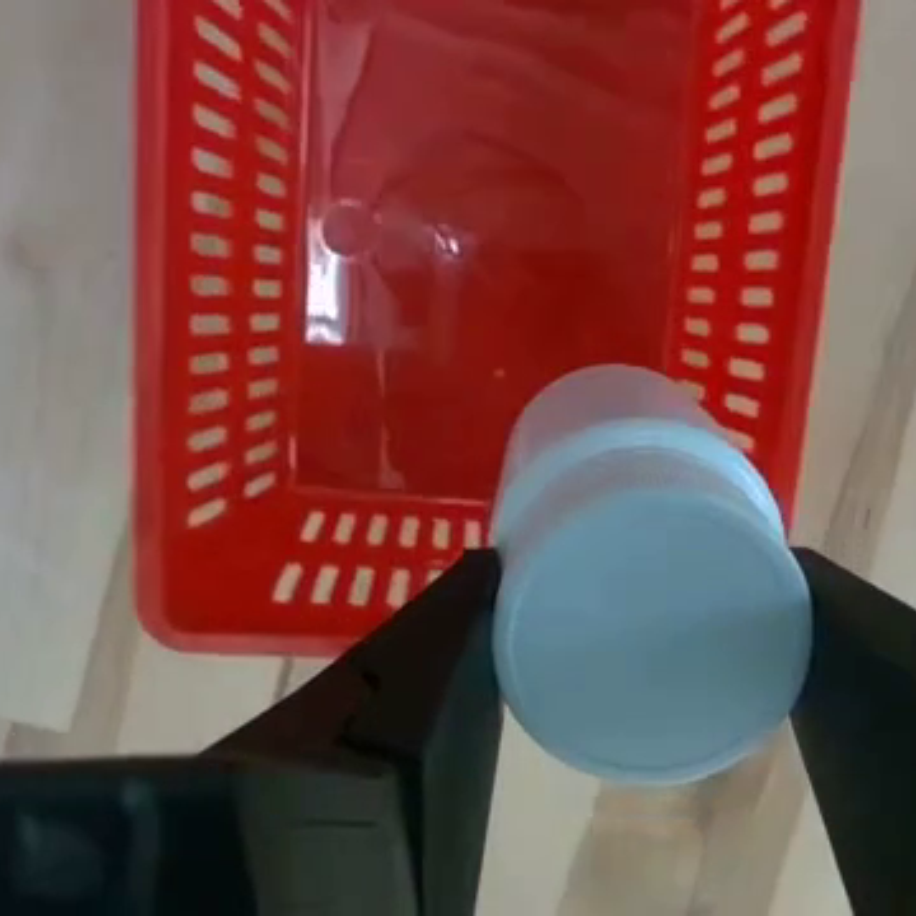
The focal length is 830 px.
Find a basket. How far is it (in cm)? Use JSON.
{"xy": [484, 281], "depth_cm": 19.0}
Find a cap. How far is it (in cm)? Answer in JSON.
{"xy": [533, 634], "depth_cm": 8.9}
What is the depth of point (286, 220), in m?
0.174
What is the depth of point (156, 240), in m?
0.124
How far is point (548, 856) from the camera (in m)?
0.222
